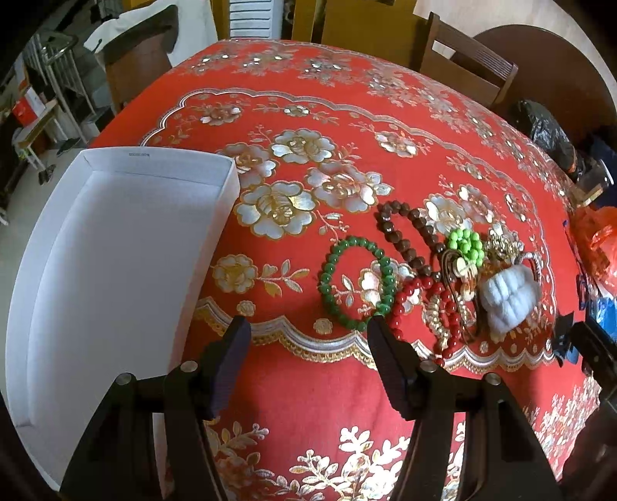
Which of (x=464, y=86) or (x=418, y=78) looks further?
(x=464, y=86)

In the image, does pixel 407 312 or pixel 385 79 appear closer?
pixel 407 312

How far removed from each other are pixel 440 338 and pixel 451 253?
0.07 m

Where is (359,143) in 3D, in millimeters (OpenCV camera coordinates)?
(53, -121, 223)

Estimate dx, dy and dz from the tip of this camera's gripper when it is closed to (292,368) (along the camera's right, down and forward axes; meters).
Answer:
(-0.010, 0.035, 0.009)

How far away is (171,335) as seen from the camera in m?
0.13

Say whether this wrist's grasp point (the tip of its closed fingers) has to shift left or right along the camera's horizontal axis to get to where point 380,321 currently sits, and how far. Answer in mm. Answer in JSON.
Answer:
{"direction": "right", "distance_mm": 34}

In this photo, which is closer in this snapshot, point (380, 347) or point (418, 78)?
point (380, 347)

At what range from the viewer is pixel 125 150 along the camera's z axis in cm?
15.1

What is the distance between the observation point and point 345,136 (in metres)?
0.22

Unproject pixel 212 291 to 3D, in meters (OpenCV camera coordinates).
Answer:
(-0.066, 0.022, 0.151)

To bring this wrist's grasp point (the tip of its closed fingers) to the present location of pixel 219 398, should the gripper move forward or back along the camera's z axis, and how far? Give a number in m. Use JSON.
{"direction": "back", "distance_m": 0.061}

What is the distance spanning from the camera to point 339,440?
123 mm

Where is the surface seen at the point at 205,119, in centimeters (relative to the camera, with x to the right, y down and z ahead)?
(-11.7, -15.7, 21.5)

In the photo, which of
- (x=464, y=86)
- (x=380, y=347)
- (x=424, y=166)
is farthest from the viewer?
(x=464, y=86)

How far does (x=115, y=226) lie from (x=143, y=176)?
0.180 feet

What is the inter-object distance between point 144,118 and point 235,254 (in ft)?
0.82

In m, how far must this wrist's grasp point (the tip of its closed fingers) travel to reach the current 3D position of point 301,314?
0.02

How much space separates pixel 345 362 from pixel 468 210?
203 mm

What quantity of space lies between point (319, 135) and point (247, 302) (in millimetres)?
177

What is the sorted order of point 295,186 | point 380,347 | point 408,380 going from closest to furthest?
point 408,380 → point 380,347 → point 295,186

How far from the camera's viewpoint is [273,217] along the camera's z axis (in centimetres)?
17.7

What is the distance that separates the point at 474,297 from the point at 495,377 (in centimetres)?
13.4

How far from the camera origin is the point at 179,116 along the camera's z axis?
0.707 feet

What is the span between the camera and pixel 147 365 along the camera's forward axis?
0.12 m

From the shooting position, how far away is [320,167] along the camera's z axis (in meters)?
0.20

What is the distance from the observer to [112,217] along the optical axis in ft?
0.50
